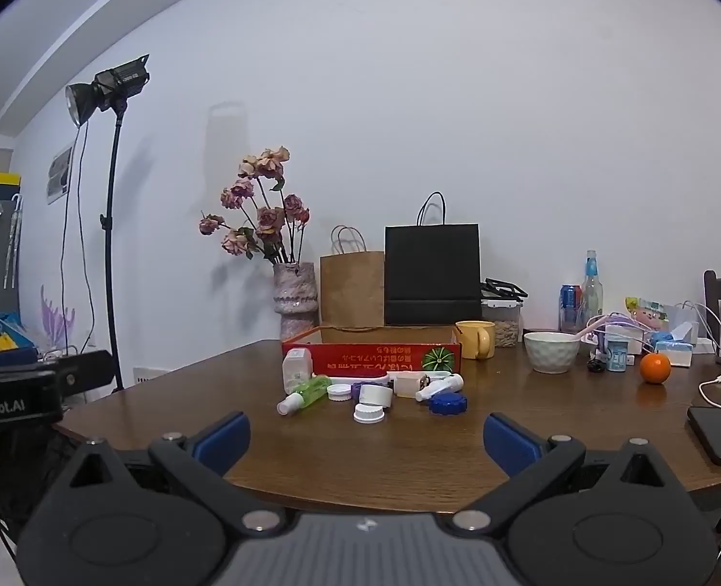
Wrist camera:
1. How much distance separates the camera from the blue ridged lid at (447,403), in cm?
45.9
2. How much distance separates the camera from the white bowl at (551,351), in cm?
60.2
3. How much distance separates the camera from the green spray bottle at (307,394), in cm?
51.1
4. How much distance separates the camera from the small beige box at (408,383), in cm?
53.8
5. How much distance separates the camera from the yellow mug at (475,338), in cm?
77.2
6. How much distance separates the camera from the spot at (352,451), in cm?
36.5
